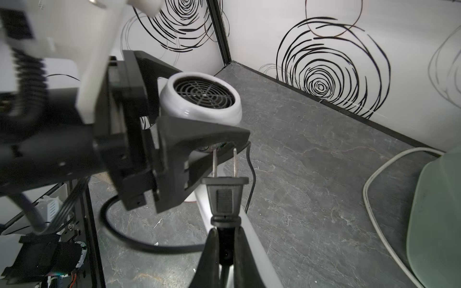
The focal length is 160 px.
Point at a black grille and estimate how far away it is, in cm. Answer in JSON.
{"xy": [204, 92], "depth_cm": 13.6}
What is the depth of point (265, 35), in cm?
52.9
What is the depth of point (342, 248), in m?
0.298
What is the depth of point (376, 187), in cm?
33.2
